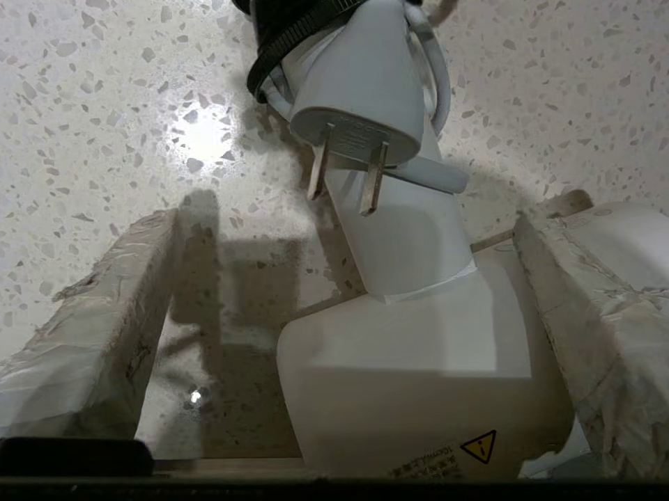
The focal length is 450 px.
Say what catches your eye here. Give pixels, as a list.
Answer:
- smooth white dryer (417, 361)

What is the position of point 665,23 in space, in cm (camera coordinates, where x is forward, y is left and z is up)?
(17.1, -12.2, 8.4)

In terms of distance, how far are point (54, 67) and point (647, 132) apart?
0.215m

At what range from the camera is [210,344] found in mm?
168

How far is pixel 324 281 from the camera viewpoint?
0.169 metres

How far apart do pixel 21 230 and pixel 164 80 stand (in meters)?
0.070

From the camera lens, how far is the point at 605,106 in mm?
175

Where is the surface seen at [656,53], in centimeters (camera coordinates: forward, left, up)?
(17.4, -12.1, 7.4)

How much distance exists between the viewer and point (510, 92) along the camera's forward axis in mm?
167

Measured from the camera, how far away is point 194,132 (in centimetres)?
14.7

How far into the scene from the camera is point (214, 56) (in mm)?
143

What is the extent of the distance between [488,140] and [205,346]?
5.16 inches

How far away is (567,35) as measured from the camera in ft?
0.544

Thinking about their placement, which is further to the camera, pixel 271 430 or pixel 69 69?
pixel 271 430

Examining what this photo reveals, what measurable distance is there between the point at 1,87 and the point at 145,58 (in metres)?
0.046

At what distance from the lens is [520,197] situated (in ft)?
0.583
